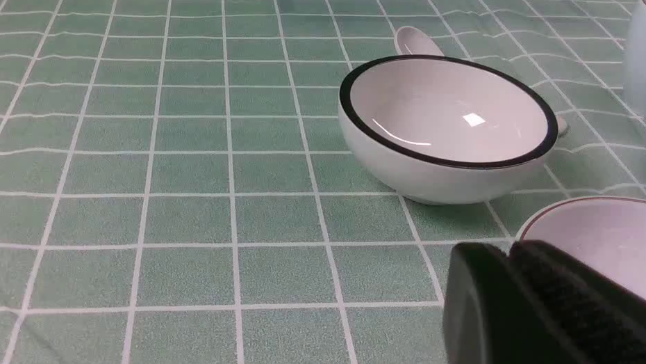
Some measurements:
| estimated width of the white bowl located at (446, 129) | 11.1 cm |
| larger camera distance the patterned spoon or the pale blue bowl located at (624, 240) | the patterned spoon |
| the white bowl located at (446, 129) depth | 36.6 cm |
